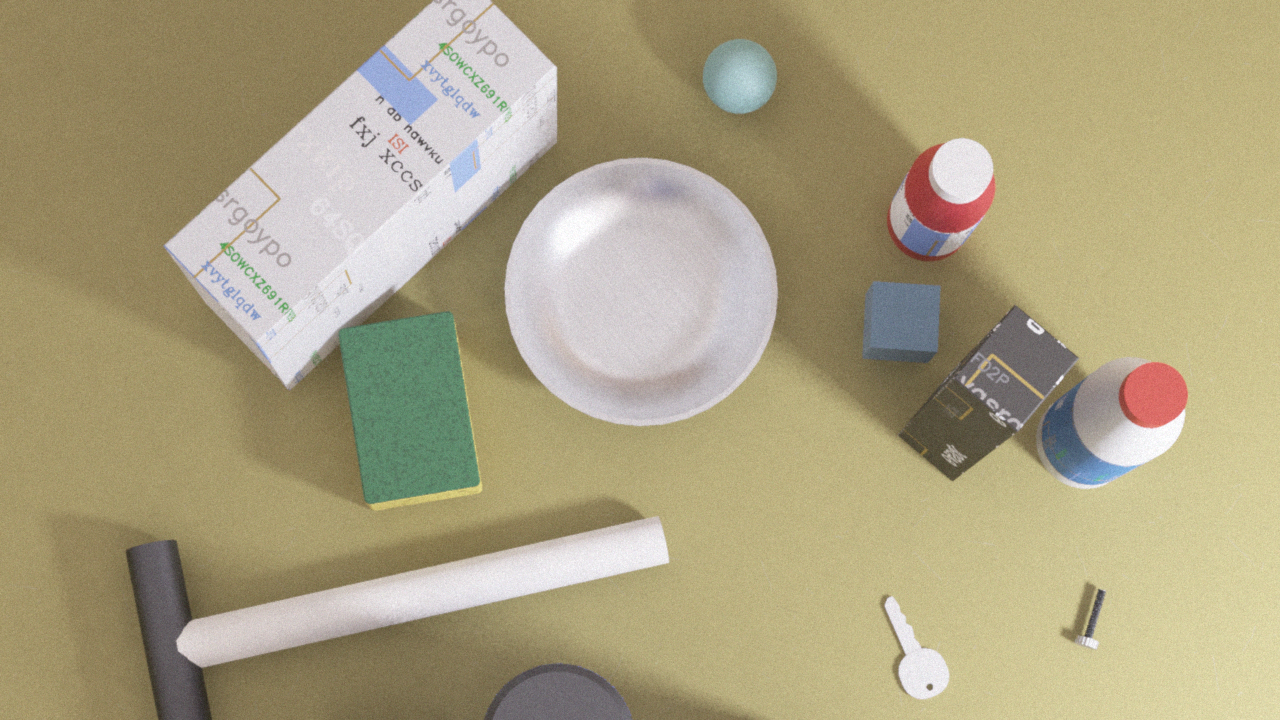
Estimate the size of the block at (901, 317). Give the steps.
Real span ≈ 4.1 cm
Opposite edges: (899, 360), (903, 283)
Span in pixels = √((903 - 899)² + (360 - 283)²) = 77 px
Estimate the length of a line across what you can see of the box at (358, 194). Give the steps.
Real span ≈ 20.0 cm
Opposite edges: (223, 320), (527, 38)
Span in pixels = √((527 - 223)² + (320 - 38)²) = 415 px
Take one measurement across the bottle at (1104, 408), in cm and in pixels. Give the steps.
Real span ≈ 5.0 cm
Opposite edges: (1086, 377), (1139, 465)
Span in pixels = √((1139 - 1086)² + (465 - 377)²) = 103 px
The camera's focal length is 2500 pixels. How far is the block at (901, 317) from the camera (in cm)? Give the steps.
Distance from the camera = focal length × real span / span in pixels = 2500 × 4.1 / 77 = 133.1 cm
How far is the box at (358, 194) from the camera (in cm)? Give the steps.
Distance from the camera = focal length × real span / span in pixels = 2500 × 20.0 / 415 = 120.5 cm
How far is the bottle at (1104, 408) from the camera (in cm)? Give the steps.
Distance from the camera = focal length × real span / span in pixels = 2500 × 5.0 / 103 = 121.4 cm
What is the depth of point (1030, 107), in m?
1.366
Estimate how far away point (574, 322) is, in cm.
133.4
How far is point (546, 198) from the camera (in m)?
1.318
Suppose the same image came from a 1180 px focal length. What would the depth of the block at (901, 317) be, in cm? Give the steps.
Distance from the camera = focal length × real span / span in pixels = 1180 × 4.1 / 77 = 62.8 cm
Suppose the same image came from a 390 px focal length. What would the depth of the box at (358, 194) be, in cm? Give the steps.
Distance from the camera = focal length × real span / span in pixels = 390 × 20.0 / 415 = 18.8 cm
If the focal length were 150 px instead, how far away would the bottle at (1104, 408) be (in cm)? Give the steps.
Distance from the camera = focal length × real span / span in pixels = 150 × 5.0 / 103 = 7.3 cm
